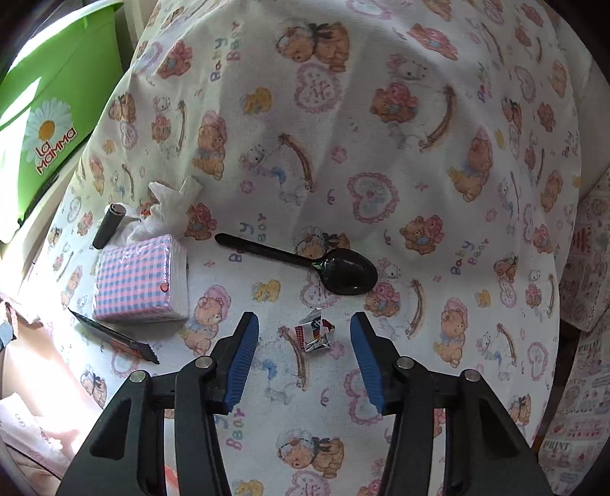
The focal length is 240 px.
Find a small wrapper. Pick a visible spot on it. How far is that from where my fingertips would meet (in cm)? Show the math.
Where the fingertips would meet: pixel (306, 321), depth ≈ 12.9 cm
Small wrapper: pixel (314, 331), depth ≈ 12.8 cm
Ahead = object depth - fingertip depth = 12.8 - 12.9 = -0.1 cm
Right of the fingertips ≈ 0.5 cm
Down from the fingertips ≈ 0.6 cm
Distance = sqrt(ahead^2 + right^2 + down^2) = sqrt((-0.1)^2 + 0.5^2 + 0.6^2) = 0.8 cm
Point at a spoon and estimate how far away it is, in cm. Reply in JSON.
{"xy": [344, 271], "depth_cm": 14.6}
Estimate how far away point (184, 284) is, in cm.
14.4
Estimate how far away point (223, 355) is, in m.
0.081
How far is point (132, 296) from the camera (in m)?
0.115
